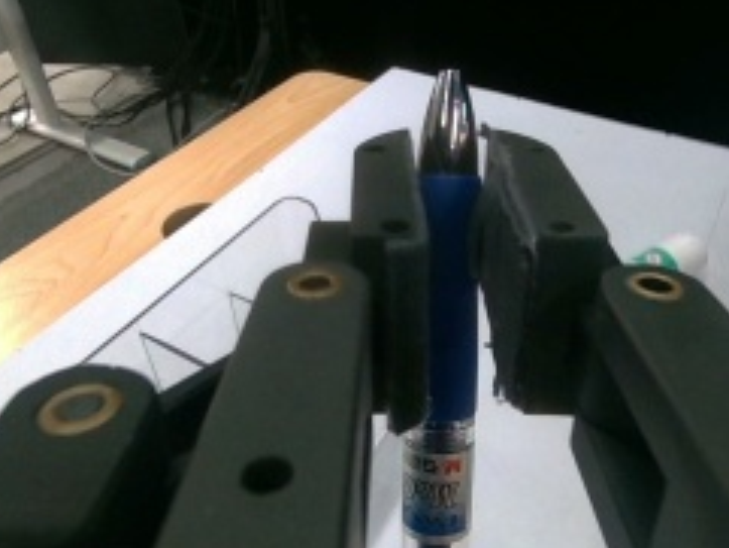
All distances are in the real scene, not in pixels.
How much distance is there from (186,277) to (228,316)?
0.028m

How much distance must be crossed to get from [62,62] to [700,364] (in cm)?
214.5

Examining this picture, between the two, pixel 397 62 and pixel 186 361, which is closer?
pixel 186 361

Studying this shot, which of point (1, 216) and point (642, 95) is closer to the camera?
point (642, 95)

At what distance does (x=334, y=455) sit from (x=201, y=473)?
1.1 centimetres

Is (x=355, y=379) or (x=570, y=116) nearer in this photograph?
(x=355, y=379)

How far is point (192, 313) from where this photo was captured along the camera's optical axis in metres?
0.249

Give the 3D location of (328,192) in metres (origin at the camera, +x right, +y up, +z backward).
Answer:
(-0.024, 0.056, -0.452)

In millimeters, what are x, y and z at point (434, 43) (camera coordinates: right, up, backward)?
(140, 460, -1290)

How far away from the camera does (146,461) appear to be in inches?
2.53

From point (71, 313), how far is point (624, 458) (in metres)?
0.353

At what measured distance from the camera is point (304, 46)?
1.490 metres

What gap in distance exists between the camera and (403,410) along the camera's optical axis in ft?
0.286

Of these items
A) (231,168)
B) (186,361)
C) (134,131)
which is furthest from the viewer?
(134,131)

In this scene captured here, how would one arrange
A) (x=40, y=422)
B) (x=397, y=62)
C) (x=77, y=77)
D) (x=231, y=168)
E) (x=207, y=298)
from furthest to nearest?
(x=77, y=77)
(x=397, y=62)
(x=231, y=168)
(x=207, y=298)
(x=40, y=422)

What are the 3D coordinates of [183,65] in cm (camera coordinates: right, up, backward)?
(-49.4, 57.3, -180.7)

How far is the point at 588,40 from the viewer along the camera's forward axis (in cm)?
111.0

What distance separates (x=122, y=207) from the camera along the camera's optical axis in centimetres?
48.5

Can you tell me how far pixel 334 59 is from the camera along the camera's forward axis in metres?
1.469

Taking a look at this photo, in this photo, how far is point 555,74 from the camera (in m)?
1.177

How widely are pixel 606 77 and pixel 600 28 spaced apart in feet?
0.284

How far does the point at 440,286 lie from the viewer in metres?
0.105

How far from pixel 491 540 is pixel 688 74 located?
3.364 ft
